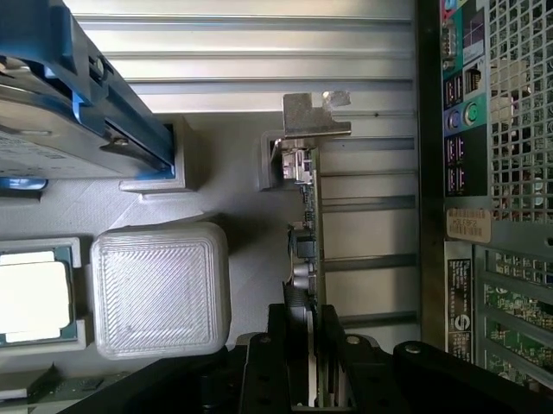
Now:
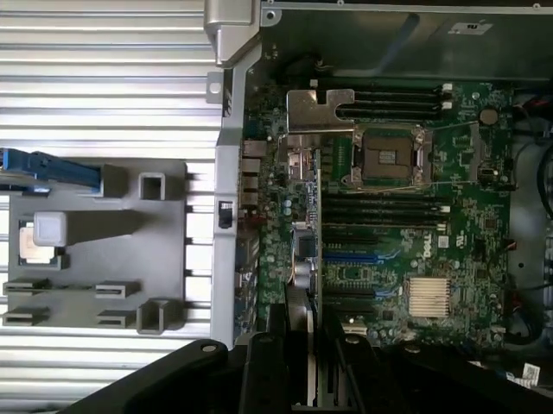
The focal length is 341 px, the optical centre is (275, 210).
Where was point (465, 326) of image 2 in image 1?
out of view
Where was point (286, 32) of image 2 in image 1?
out of view
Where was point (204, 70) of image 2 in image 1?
out of view
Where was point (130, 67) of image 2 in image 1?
out of view
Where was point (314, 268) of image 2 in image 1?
moved
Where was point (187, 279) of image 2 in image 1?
hidden
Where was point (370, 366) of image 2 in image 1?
on the gripper
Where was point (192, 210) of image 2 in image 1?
[335, 208]
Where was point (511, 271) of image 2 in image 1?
out of view
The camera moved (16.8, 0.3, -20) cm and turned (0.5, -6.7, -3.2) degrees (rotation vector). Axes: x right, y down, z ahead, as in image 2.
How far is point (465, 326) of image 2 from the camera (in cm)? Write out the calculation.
Match in image 1: out of view, so can't triangulate
Depth ≈ 38.5 cm
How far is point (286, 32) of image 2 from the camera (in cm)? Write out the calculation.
Match in image 1: out of view, so can't triangulate
Depth ≈ 27.9 cm
